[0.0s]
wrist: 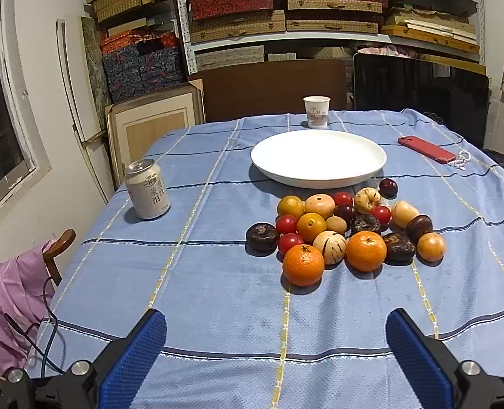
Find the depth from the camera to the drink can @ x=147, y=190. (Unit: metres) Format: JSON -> {"result_m": 0.405}
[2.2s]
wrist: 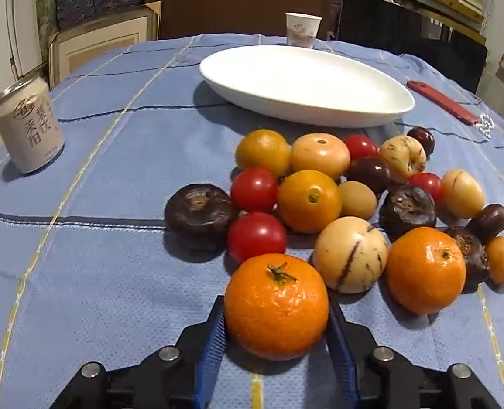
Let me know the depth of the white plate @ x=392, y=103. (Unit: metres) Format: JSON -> {"result_m": 0.282}
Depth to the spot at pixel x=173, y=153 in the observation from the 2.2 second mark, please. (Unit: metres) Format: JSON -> {"result_m": 0.215}
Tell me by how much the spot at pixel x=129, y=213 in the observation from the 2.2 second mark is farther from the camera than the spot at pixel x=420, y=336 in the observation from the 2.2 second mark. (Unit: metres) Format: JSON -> {"result_m": 0.059}
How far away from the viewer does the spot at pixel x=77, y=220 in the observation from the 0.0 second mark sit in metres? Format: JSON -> {"result_m": 1.315}
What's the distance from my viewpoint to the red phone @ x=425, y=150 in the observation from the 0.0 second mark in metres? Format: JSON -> {"result_m": 0.530}
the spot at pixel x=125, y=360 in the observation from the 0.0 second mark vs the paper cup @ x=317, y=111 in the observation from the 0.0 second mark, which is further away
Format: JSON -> {"result": "paper cup @ x=317, y=111 in the observation from the 0.0 second mark"}
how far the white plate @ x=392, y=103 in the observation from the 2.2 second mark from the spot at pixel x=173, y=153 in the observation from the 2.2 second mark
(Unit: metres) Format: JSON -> {"result_m": 0.258}
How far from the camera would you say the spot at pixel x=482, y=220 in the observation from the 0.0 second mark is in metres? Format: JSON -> {"result_m": 0.299}
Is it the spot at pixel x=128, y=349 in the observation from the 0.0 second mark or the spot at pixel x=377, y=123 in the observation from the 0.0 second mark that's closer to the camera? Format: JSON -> {"result": "spot at pixel x=128, y=349 in the observation from the 0.0 second mark"}
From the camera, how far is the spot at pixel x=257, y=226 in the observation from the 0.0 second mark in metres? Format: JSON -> {"result_m": 0.345}
